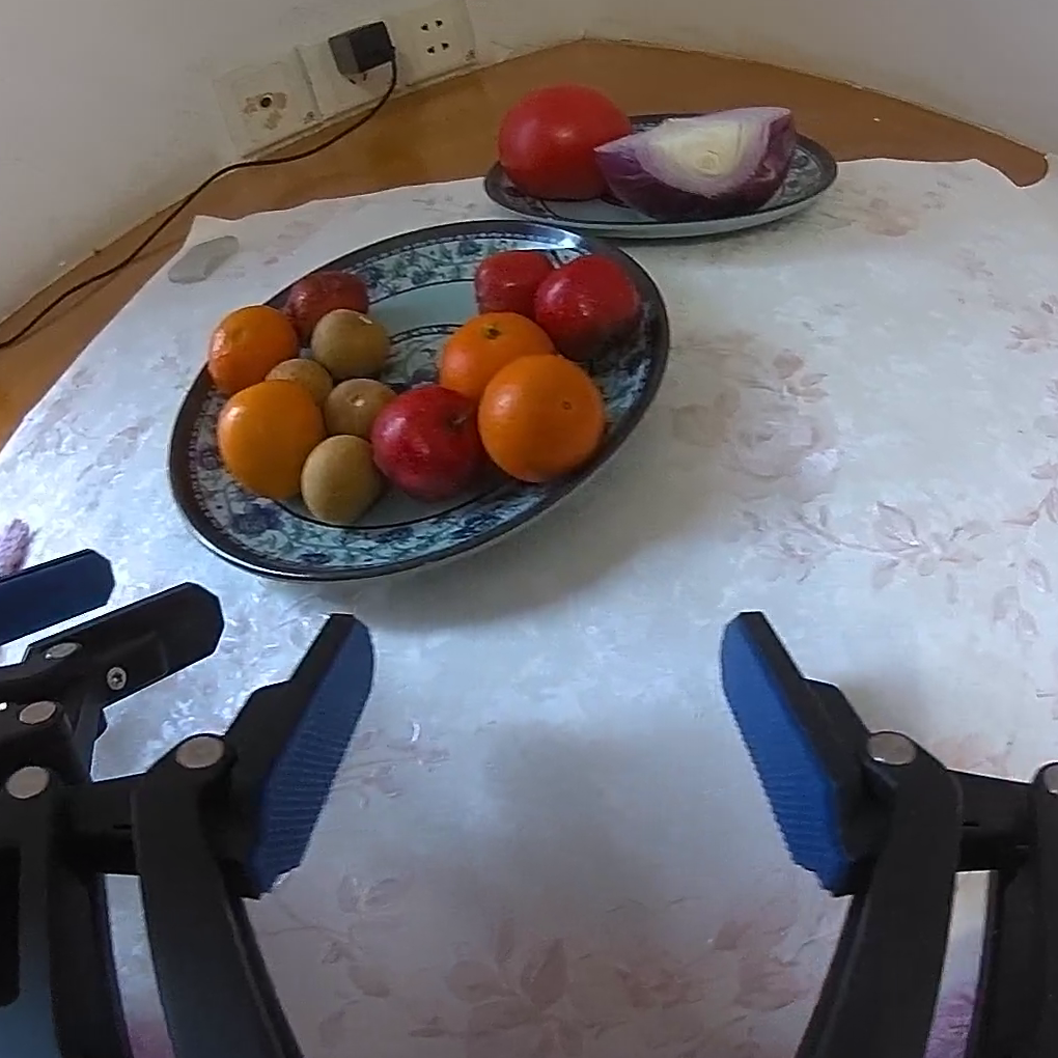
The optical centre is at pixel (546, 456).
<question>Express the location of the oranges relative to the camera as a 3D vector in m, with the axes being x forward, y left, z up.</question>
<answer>0.149, 0.002, 0.010</answer>
